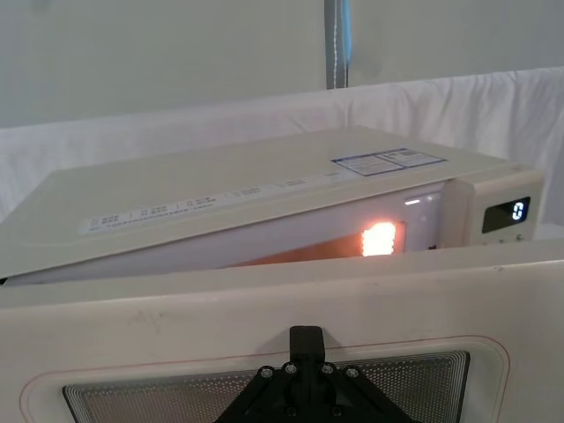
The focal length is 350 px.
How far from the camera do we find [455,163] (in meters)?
0.323

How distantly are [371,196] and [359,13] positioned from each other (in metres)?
0.662

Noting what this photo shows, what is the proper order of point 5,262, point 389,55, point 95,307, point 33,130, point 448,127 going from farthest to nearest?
point 389,55
point 448,127
point 33,130
point 5,262
point 95,307

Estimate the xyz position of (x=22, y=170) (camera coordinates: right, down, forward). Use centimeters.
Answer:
(-35.4, -5.7, 46.7)

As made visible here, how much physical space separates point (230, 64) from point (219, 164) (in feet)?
1.432

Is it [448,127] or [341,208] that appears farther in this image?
[448,127]

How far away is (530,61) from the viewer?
2.974 feet

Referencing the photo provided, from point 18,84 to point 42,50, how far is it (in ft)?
0.252

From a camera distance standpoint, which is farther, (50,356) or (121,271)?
(121,271)

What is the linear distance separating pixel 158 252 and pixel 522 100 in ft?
2.503

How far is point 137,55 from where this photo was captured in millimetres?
684

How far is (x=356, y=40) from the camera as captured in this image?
783 millimetres

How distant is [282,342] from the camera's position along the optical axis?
17.6 cm

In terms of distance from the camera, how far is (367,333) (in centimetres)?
17.7

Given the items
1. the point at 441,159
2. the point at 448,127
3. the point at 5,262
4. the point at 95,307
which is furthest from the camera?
the point at 448,127

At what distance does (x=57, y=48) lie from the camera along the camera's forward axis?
0.646 meters

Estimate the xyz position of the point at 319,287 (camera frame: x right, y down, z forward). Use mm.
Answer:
(17, 37, 171)

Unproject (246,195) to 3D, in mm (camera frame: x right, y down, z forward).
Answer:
(-31, -14, 281)

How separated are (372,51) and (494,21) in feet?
1.081

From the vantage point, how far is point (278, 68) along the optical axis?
0.760 meters

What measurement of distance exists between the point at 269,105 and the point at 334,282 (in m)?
0.427

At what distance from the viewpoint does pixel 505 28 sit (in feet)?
2.822
